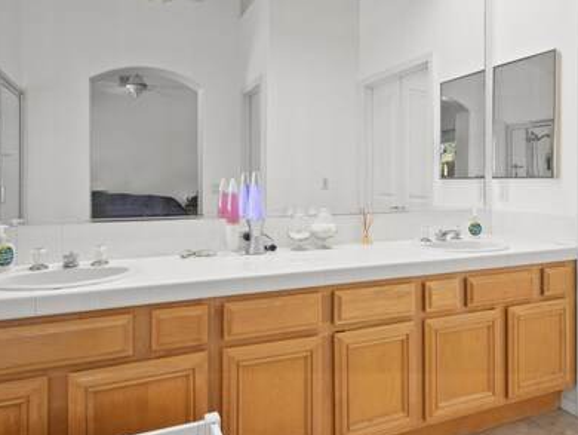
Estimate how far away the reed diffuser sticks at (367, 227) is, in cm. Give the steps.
Opposite edges: (366, 209), (366, 244)
Real size ≈ 18.5 cm
Apparent size = 244 - 209 = 35 px
Focal length ≈ 470 px
Distance = focal length · real size / apparent size = 470 · 18.5 / 35 = 248.4 cm
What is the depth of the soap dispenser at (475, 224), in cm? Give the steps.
Opposite edges: (474, 208), (477, 237)
Real size ≈ 15.9 cm
Apparent size = √((477 - 474)² + (237 - 208)²) = 29 px
Distance = focal length · real size / apparent size = 470 · 15.9 / 29 = 257.7 cm
